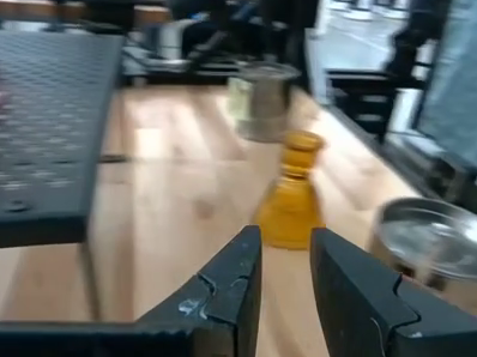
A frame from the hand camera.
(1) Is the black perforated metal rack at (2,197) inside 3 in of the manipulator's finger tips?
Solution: No.
